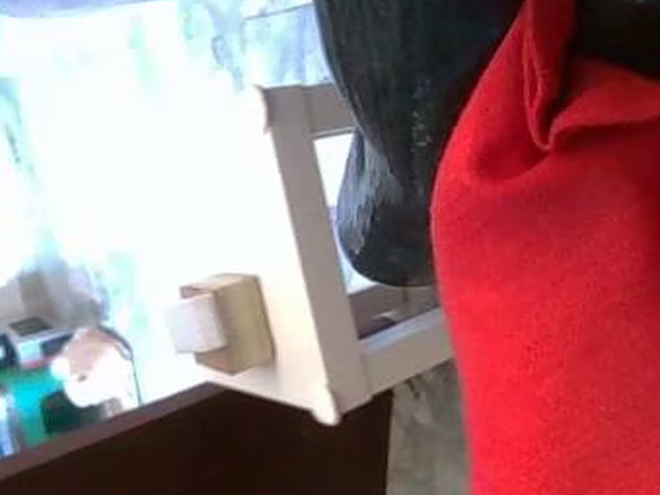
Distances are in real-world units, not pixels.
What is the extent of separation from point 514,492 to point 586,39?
37mm

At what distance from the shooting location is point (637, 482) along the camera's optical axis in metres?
0.058

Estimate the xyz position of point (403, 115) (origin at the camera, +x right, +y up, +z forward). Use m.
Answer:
(0.006, 0.011, 0.063)

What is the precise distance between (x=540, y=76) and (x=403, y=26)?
1.0 centimetres

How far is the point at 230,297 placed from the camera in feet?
2.803

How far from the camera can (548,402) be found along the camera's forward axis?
0.192ft

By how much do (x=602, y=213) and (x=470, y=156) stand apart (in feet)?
0.033

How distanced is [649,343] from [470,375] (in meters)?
0.016

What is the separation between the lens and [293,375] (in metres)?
0.862

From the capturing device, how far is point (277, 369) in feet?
2.915

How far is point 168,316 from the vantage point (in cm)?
91.5

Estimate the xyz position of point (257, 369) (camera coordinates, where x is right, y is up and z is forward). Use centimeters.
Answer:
(-8.1, -14.0, 89.5)

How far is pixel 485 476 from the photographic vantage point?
0.065 meters

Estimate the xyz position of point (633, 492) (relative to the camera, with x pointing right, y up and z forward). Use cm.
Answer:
(2.4, -2.0, 5.9)

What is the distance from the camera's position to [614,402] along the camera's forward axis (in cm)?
5.6

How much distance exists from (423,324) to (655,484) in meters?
0.848

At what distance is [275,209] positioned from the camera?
0.799 m
